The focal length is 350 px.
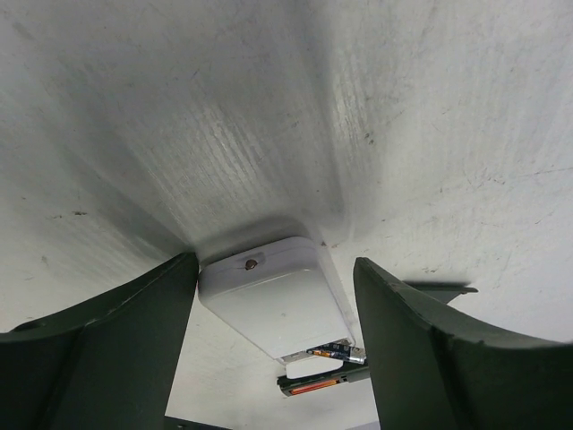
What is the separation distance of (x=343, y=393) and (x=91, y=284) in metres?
0.370

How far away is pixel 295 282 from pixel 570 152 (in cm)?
12.5

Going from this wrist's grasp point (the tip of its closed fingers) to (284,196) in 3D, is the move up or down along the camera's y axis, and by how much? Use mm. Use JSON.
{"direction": "up", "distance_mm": 25}

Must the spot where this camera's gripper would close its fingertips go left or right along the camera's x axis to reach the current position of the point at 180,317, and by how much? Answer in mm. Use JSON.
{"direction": "left", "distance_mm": 33}

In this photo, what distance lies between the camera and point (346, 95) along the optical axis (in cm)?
10.1

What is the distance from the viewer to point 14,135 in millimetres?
91

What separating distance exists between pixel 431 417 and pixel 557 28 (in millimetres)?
108

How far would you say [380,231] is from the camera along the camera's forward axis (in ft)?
0.528

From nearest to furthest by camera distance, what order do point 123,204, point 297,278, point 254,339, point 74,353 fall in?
point 74,353, point 123,204, point 297,278, point 254,339

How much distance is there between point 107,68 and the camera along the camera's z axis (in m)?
0.082

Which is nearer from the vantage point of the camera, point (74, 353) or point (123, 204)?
point (74, 353)

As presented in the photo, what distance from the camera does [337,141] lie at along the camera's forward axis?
0.114m

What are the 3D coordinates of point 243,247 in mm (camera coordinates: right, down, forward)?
(-18, 12, 150)

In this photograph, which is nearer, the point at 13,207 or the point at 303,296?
the point at 13,207

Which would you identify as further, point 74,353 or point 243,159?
point 243,159

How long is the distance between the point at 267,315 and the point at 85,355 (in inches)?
4.00

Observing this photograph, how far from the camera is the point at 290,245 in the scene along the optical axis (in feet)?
0.466

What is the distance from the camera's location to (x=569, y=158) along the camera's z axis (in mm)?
146

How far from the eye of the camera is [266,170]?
0.118 meters

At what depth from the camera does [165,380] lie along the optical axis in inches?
4.51

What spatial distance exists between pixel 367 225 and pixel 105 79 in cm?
11.3

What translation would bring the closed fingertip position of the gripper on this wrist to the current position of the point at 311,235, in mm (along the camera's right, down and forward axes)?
(16, -10, 3)

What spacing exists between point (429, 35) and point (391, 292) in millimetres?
70

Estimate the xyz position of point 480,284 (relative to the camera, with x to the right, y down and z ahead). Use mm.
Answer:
(133, 44, 238)

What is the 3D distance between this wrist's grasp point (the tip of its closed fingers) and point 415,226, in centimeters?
6.9

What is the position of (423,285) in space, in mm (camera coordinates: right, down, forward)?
(86, 41, 219)

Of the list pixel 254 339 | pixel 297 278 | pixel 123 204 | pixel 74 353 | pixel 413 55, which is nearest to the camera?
pixel 74 353
